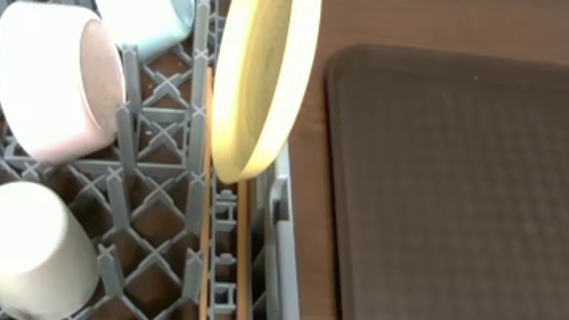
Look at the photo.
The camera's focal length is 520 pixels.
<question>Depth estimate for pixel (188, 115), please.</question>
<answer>44.4 centimeters</answer>
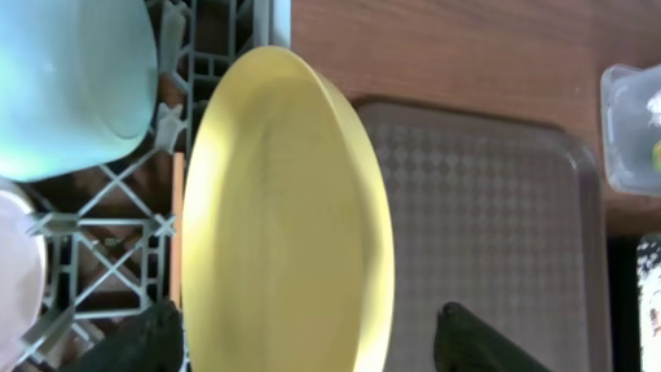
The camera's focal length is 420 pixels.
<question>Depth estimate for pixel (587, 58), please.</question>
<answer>47.6 centimeters</answer>
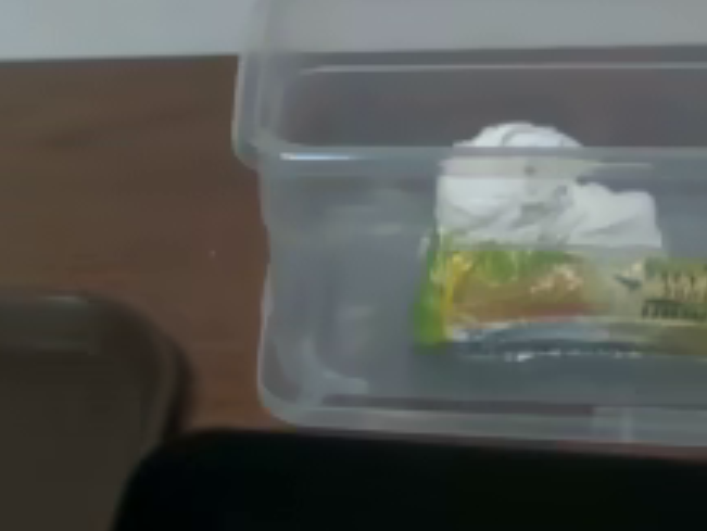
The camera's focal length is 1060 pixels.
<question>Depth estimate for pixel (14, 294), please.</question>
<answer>38.5 centimeters</answer>
